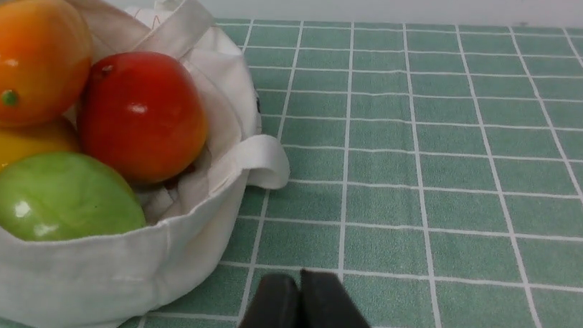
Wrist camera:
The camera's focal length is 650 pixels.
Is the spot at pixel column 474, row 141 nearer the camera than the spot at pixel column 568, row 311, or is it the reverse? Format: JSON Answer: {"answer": "spot at pixel column 568, row 311"}
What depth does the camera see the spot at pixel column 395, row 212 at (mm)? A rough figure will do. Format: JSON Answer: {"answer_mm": 373}
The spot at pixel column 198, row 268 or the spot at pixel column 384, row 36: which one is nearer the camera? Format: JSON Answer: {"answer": "spot at pixel column 198, row 268"}
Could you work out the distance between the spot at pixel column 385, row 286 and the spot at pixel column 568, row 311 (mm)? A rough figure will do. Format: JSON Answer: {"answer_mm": 88}
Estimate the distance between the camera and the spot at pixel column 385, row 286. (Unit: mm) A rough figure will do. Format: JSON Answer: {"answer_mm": 329}
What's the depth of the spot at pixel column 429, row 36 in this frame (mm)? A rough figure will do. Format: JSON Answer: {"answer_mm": 553}
